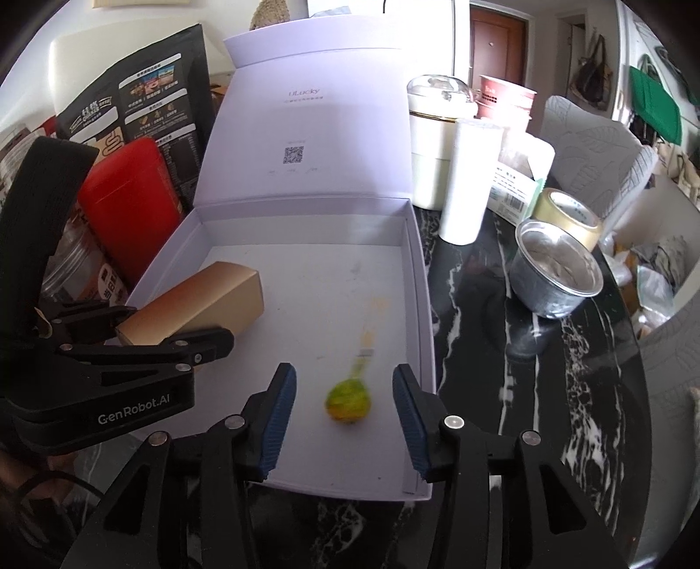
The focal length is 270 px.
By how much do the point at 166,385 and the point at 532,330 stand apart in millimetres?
258

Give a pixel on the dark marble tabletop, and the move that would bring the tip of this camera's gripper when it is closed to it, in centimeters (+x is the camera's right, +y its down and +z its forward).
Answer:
[546, 394], offset (15.6, 3.7, 2.7)

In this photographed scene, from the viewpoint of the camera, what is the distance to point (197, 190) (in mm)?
242

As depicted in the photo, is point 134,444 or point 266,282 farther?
point 266,282

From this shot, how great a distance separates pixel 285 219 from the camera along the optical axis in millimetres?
249

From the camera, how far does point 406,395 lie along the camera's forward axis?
8.9 centimetres

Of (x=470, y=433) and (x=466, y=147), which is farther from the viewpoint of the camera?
(x=466, y=147)

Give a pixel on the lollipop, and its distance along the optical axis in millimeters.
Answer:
(347, 401), 156 millimeters

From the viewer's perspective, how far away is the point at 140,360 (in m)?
0.091

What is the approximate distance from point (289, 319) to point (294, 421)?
83 mm

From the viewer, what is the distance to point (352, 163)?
0.730ft

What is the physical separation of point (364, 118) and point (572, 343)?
0.960ft

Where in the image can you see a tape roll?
(568, 215)

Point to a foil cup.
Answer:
(553, 272)

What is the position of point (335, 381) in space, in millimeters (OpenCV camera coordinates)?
(-6, 56, 179)

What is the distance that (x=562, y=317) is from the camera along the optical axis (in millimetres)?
184

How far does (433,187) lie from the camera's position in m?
0.270

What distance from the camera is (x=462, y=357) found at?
0.610ft

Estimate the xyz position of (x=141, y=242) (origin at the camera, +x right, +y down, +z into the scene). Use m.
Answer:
(-0.194, -0.054, 0.200)

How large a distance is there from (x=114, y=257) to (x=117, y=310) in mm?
117

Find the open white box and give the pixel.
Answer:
(417, 280)

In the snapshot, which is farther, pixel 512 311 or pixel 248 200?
pixel 248 200
